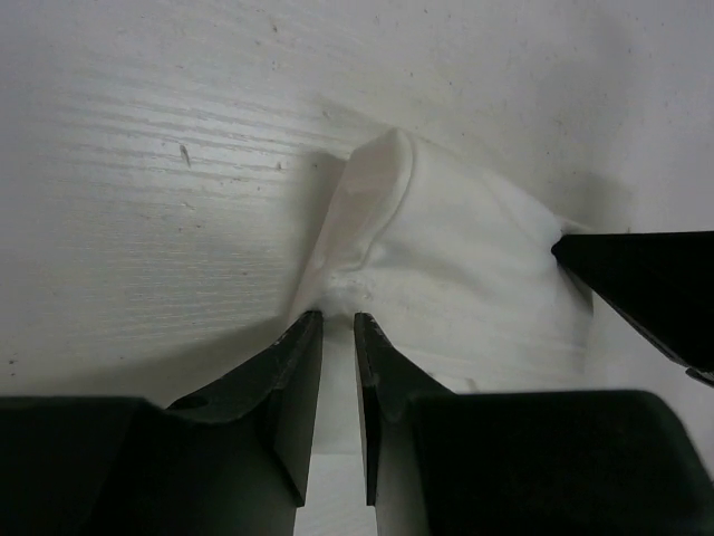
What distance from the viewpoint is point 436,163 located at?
0.163 metres

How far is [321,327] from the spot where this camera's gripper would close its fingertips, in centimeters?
0.5

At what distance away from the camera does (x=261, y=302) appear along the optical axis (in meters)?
0.144

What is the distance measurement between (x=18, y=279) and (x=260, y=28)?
0.099 m

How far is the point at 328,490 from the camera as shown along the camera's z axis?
0.169 m

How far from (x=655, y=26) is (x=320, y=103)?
29.0 centimetres

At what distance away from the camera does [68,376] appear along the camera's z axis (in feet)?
0.372

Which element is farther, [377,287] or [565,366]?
[565,366]

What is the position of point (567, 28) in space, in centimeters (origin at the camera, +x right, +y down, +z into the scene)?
(11.9, -13.4, 23.4)

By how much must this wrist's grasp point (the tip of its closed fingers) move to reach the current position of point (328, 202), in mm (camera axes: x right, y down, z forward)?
(-2, -42, 6)

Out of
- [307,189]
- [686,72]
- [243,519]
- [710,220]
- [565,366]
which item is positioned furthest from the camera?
[710,220]

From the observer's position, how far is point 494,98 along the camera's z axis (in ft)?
0.669

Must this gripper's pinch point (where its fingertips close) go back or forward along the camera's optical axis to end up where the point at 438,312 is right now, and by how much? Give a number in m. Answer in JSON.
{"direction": "forward", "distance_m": 0.037}

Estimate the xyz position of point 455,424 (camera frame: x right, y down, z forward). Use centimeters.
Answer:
(0.8, 1.1, 3.2)

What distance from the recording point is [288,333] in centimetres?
12.1

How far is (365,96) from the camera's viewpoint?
6.30 inches

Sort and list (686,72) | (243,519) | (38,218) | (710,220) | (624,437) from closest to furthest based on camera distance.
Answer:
(624,437)
(243,519)
(38,218)
(686,72)
(710,220)

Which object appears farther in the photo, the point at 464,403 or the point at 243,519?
the point at 243,519

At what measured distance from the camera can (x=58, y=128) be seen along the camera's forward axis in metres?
0.107

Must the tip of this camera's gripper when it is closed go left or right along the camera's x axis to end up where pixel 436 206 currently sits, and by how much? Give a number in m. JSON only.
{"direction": "right", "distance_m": 0.039}

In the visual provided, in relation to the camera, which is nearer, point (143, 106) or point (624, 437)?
point (624, 437)

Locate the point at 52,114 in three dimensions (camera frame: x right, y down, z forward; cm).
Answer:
(-7.3, -3.9, 10.6)

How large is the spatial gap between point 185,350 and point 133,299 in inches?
0.85

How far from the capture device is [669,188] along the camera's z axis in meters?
0.341

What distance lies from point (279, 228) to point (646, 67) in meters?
0.301

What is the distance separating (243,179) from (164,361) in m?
0.060

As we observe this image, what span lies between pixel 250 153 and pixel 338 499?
0.135 meters
